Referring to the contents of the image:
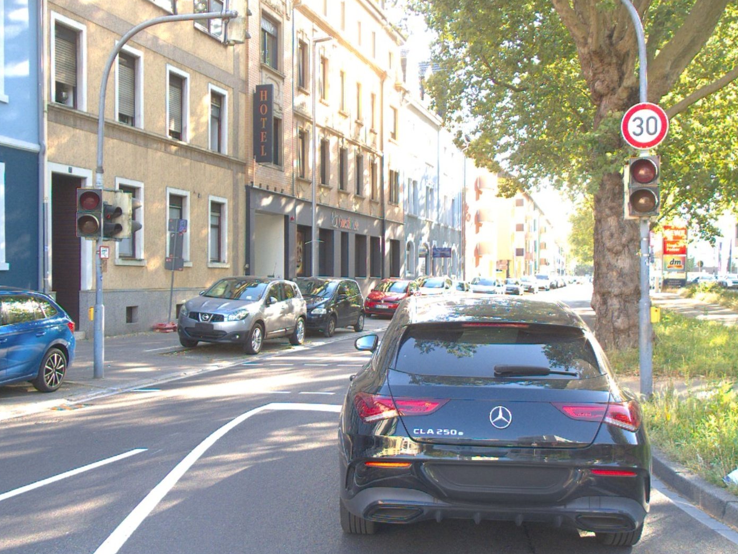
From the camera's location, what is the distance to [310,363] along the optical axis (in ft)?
53.7

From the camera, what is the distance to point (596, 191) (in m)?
15.1

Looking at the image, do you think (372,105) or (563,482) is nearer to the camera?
(563,482)

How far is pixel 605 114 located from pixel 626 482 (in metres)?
12.8

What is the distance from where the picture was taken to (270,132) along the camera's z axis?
1139 inches

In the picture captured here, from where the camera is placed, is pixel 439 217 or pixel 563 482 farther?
pixel 439 217

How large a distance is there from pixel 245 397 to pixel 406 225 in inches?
1531

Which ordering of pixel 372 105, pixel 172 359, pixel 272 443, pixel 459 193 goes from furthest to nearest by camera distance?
pixel 459 193 → pixel 372 105 → pixel 172 359 → pixel 272 443

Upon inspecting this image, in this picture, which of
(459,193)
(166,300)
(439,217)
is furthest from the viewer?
(459,193)

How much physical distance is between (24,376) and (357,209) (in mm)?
29603

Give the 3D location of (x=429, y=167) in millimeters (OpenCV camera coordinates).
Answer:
(3917, -6790, 55862)

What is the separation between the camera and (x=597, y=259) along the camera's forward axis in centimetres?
1678

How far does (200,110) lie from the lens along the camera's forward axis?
25.6 metres

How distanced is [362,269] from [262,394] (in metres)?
30.3

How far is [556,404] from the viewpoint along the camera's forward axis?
14.4ft

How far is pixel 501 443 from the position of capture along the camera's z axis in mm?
4263

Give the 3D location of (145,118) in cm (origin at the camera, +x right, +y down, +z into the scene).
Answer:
(-599, -404, 2272)

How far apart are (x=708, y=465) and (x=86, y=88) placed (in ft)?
56.9

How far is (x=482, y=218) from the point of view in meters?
74.8

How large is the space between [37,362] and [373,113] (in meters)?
33.7

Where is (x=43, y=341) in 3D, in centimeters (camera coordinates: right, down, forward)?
(-469, 88, 1216)

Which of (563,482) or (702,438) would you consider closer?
(563,482)

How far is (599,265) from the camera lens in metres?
16.7
